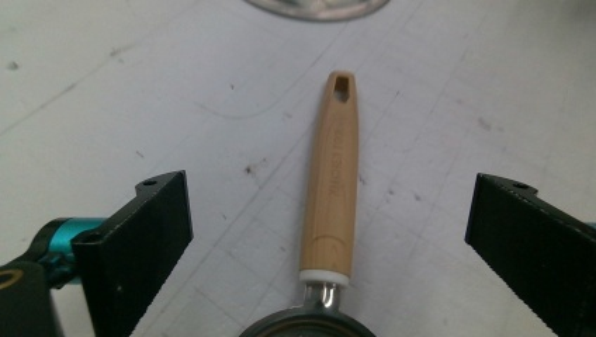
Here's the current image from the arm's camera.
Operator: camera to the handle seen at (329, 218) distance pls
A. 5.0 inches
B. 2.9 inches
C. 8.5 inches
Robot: A
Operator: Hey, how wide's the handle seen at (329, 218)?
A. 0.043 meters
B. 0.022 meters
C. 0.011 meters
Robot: B
